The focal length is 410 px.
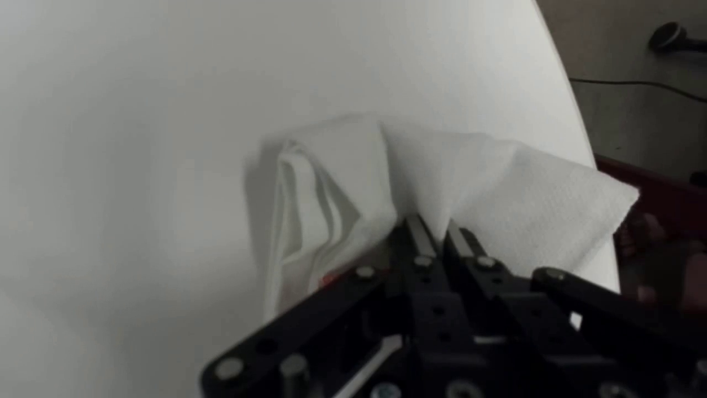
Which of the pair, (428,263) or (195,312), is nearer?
(428,263)

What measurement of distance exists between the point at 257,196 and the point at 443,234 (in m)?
0.073

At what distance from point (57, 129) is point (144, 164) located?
30 millimetres

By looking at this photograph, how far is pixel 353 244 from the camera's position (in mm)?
160

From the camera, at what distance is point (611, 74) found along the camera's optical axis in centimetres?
102.6

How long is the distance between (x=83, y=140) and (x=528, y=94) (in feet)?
0.566

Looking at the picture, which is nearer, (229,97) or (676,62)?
(229,97)

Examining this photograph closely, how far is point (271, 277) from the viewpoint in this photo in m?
0.167

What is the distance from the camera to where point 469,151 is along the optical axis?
6.29 inches

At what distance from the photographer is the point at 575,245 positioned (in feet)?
0.544

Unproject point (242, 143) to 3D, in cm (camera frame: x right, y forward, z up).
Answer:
(-4.3, 15.4, 2.2)

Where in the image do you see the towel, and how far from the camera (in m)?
(343, 161), 0.156 m

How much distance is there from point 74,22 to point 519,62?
0.539 feet

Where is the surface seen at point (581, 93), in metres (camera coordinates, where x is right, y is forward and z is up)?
(0.580, 1.035, 0.274)

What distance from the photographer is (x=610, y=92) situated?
1044 mm

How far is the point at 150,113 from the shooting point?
0.146 meters

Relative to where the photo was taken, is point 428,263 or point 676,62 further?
point 676,62

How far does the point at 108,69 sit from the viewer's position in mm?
141
